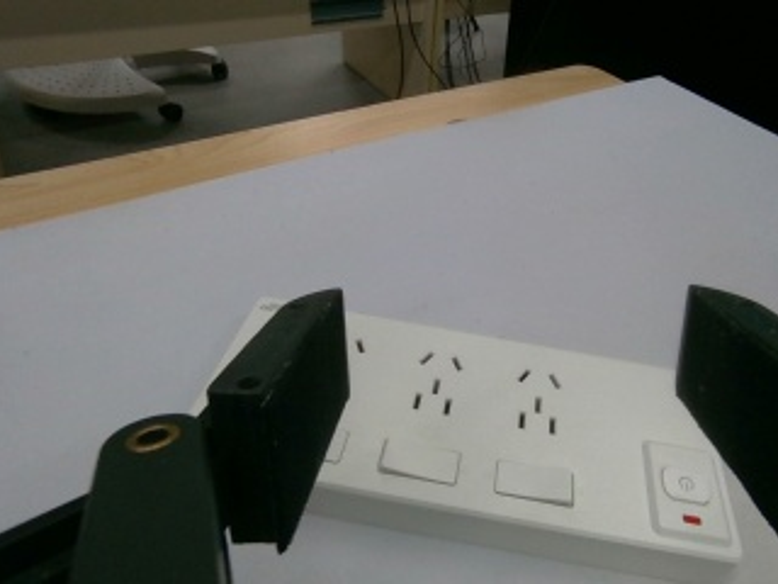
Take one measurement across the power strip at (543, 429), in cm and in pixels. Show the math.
Physical size: about 8.7 cm
Edges: (521, 552), (558, 351)
Size in the image = sqrt((558 - 521)^2 + (552 - 351)^2) = 204 px
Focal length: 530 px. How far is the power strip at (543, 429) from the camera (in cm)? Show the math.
Depth = focal length * physical size / size in the image = 530 * 8.7 / 204 = 22.6 cm
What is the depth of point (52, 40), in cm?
106.5
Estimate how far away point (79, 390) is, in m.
0.233
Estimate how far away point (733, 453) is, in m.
0.088
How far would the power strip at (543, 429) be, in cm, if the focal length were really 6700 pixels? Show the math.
Depth = focal length * physical size / size in the image = 6700 * 8.7 / 204 = 285.7 cm
